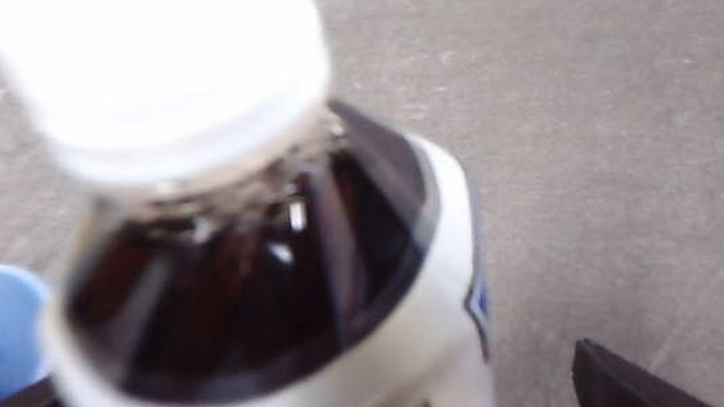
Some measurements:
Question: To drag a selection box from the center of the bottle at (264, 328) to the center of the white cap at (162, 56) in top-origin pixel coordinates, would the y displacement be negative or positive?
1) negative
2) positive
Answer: 1)

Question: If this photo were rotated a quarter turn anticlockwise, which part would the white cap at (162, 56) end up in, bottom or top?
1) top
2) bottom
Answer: 2)

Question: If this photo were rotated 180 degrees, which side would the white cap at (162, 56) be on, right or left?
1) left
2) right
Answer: 2)

